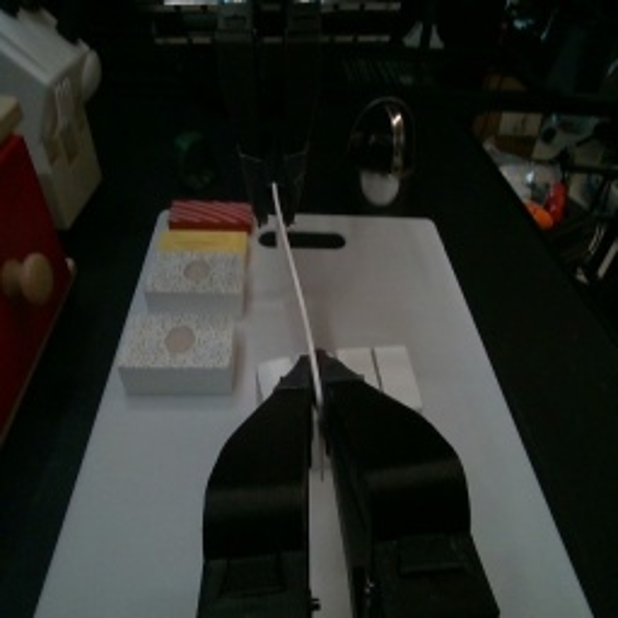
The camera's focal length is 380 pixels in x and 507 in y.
(1) How far does the camera sit from the surface at (527, 445) in inches? Roughly is fine. Answer in a sentence.
Solution: That's 9 inches.
(2) The surface at (464, 189) or the surface at (551, 322): which one is farther away from the camera? Tell me briefly.
Solution: Looks like the surface at (464, 189).
(3) So is the surface at (394, 353) further from the camera than 15 inches, would you say?
Solution: Nope
